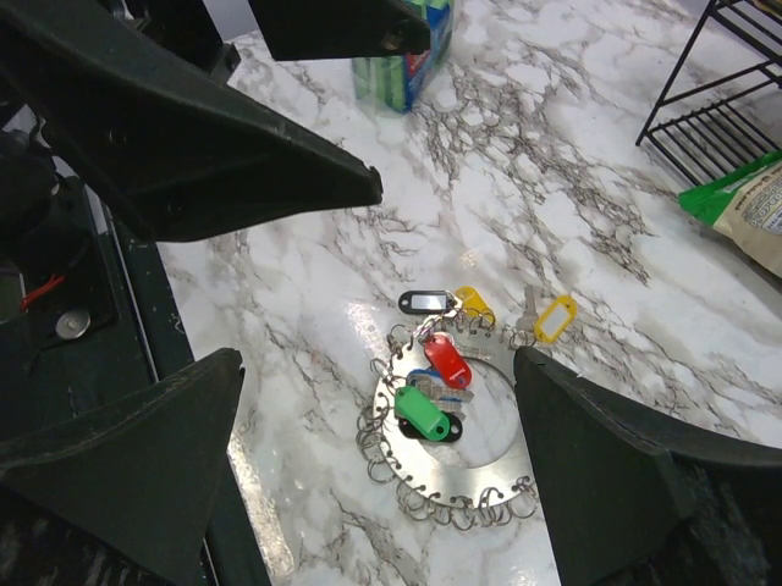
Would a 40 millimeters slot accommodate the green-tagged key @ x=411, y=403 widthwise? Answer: yes
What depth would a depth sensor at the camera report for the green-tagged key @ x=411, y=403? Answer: 361 millimeters
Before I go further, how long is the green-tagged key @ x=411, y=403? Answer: 48 millimeters
